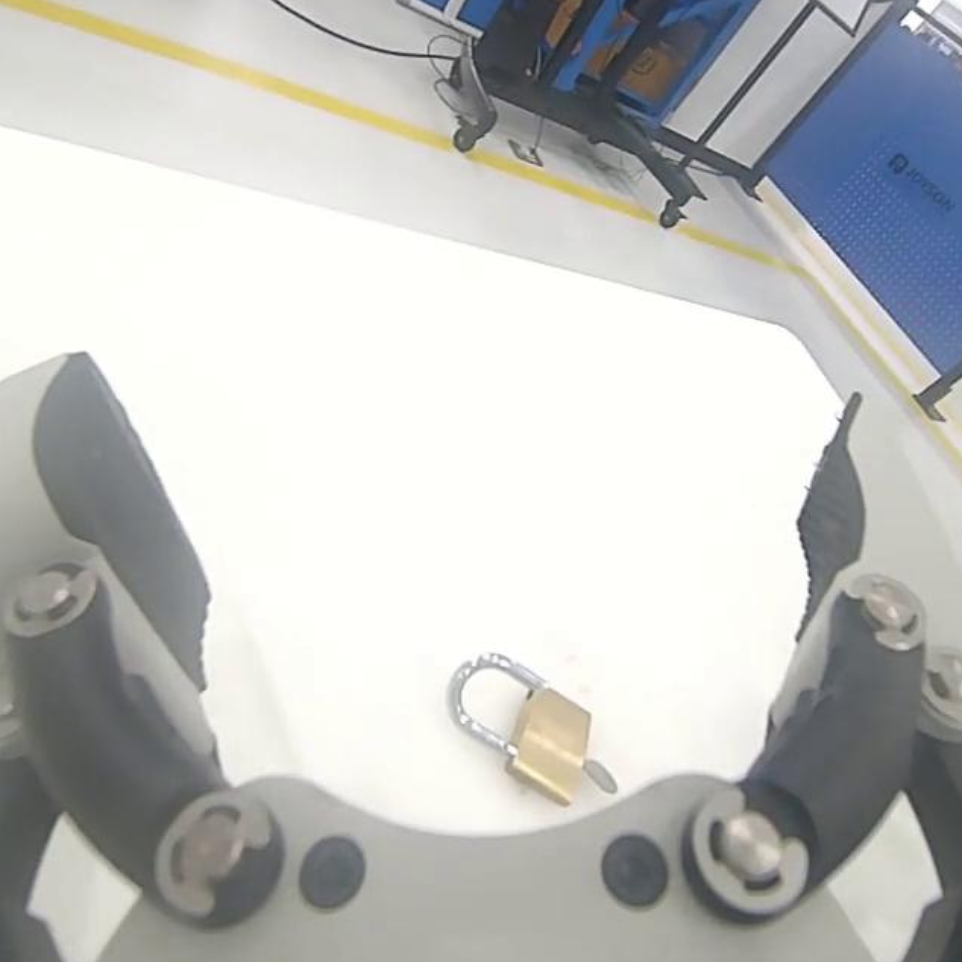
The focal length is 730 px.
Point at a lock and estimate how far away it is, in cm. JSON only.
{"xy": [550, 760], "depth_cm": 33.2}
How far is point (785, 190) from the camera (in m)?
3.725
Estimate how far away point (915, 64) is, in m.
3.222
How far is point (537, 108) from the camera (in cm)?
257.5
